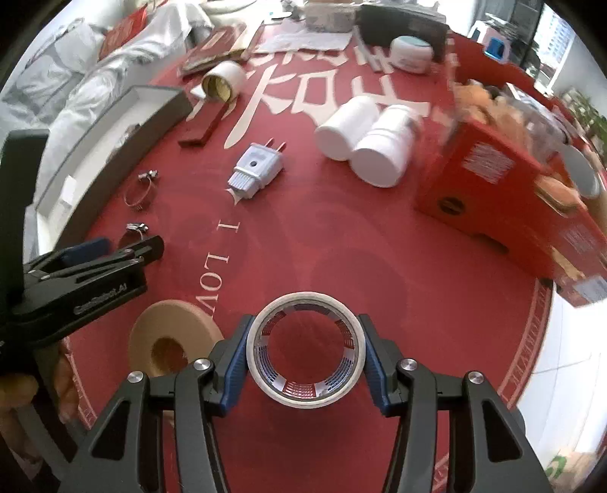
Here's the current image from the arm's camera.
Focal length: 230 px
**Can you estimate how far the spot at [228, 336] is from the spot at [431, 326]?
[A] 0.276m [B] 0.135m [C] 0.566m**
B

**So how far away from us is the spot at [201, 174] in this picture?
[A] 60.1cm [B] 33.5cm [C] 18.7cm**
C

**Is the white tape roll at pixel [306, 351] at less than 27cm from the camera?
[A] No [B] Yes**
B

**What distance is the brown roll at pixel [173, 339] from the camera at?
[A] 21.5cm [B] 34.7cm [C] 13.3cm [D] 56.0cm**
C

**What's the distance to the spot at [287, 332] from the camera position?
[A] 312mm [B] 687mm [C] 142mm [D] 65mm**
C

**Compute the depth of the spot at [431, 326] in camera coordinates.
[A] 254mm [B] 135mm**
B

